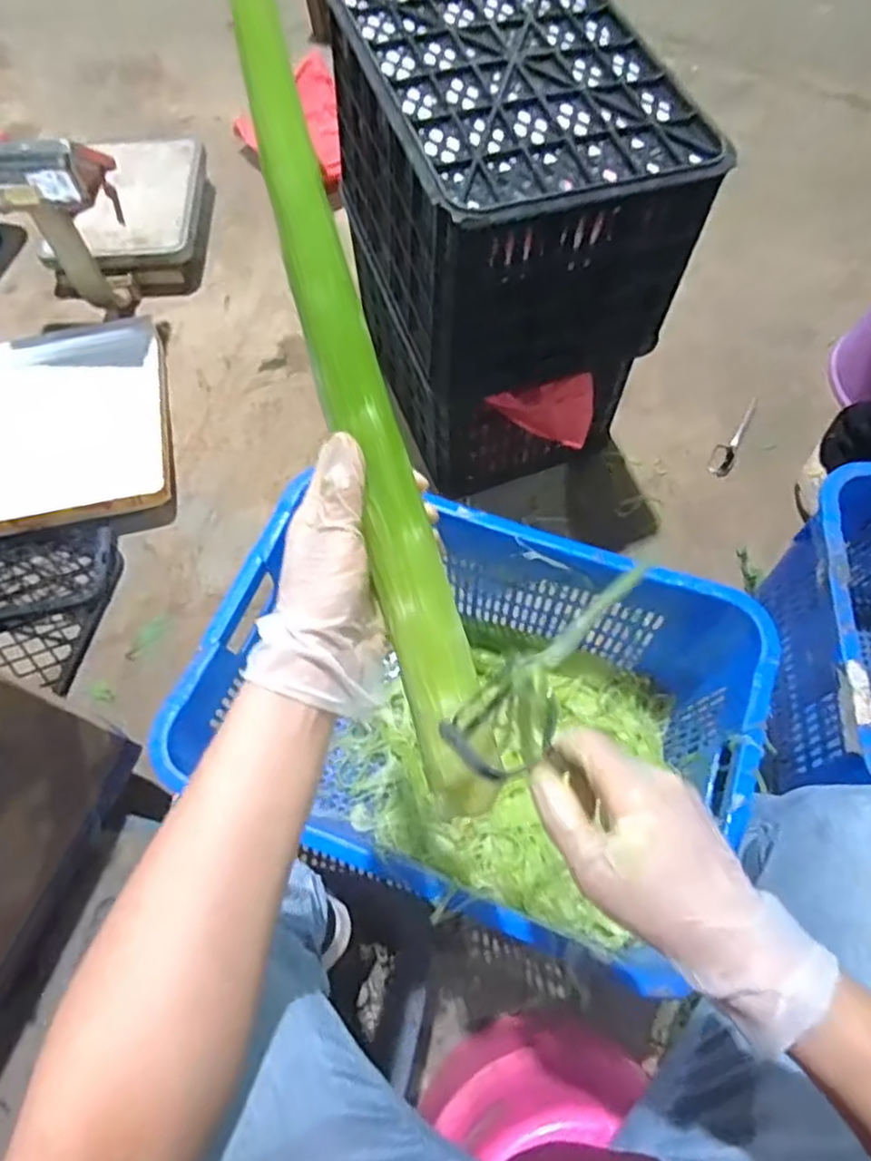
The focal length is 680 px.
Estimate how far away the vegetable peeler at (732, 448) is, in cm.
118.1
